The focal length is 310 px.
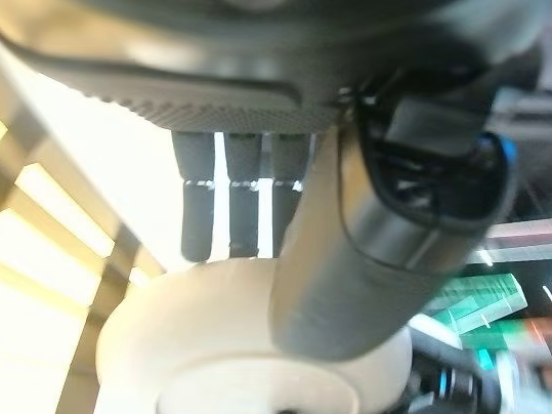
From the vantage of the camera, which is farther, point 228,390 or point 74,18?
point 228,390

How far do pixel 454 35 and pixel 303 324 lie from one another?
0.078m

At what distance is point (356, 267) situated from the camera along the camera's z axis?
65 millimetres

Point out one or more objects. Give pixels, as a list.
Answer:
- plate (225,369)

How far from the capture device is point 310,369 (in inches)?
5.67

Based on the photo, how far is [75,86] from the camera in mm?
67

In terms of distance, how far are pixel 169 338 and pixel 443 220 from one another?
125mm

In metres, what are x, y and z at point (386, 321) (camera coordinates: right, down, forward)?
(0.029, 0.030, 0.081)

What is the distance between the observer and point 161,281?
0.147 m

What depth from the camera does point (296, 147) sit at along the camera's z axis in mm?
112

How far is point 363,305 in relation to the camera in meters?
0.077

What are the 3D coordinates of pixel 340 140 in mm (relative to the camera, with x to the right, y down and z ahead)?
(13, -13, 64)

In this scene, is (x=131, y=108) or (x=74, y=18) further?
(x=131, y=108)

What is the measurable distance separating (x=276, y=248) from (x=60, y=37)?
0.095 metres

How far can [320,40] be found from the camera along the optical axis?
5.3cm

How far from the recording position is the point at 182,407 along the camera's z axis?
16.2 centimetres

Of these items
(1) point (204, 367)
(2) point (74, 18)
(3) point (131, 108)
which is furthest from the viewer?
(1) point (204, 367)

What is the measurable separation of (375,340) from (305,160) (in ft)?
0.210
